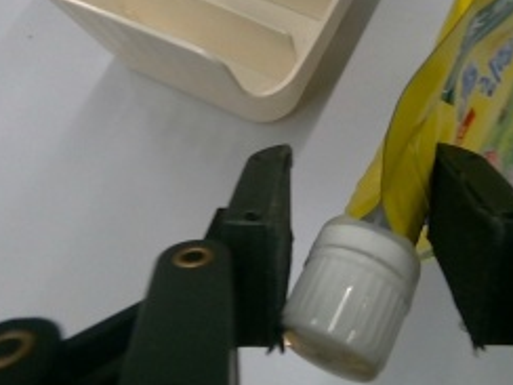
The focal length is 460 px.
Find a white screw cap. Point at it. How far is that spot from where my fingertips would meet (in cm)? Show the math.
Where the fingertips would meet: at (357, 181), depth ≈ 11.2 cm
White screw cap: at (347, 306), depth ≈ 7.8 cm
Forward = object depth − fingertip depth = 7.8 − 11.2 = -3.4 cm
Right of the fingertips ≈ -0.5 cm
Down from the fingertips ≈ 1.9 cm
Distance = √(forward² + right² + down²) = √((-3.4)² + (-0.5)² + 1.9²) = 3.9 cm
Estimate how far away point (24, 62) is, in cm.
30.3
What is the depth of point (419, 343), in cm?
23.1
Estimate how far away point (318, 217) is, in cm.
25.6
